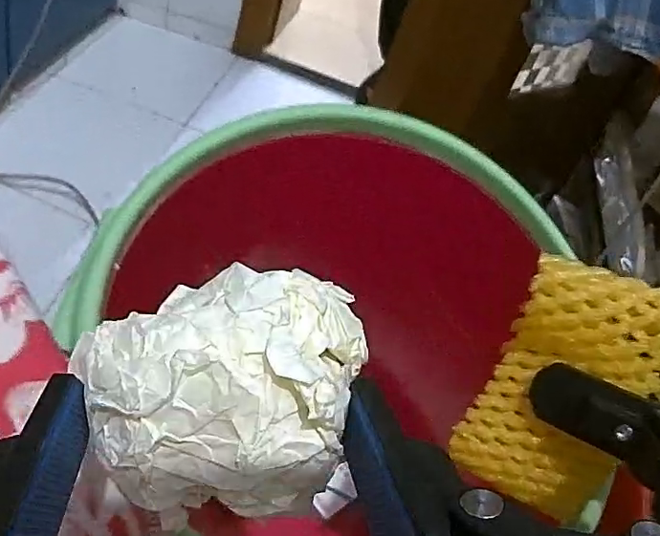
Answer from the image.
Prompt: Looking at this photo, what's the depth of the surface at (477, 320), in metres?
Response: Close to 0.349 metres.

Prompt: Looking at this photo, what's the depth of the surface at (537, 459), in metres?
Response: Close to 0.185 metres.

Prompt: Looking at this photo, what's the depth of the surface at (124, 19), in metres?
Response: Close to 1.193 metres.

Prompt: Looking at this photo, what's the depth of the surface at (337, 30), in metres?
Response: Close to 1.378 metres.

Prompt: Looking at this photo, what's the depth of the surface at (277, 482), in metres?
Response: Close to 0.110 metres.

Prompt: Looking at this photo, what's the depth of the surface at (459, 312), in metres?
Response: Close to 0.357 metres.

